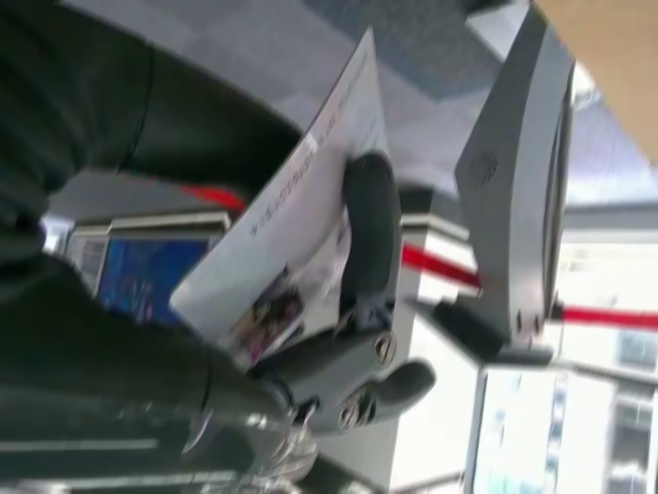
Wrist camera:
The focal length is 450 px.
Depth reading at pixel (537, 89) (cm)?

123 centimetres

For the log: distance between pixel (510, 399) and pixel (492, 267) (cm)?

296 centimetres

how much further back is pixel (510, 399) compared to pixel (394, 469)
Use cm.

55 centimetres

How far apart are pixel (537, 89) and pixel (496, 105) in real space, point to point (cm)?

12 centimetres

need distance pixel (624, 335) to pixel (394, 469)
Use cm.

192 centimetres

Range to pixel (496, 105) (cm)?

128 centimetres

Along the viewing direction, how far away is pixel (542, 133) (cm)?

126 centimetres

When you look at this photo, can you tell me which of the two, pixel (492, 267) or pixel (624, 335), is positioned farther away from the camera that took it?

pixel (624, 335)

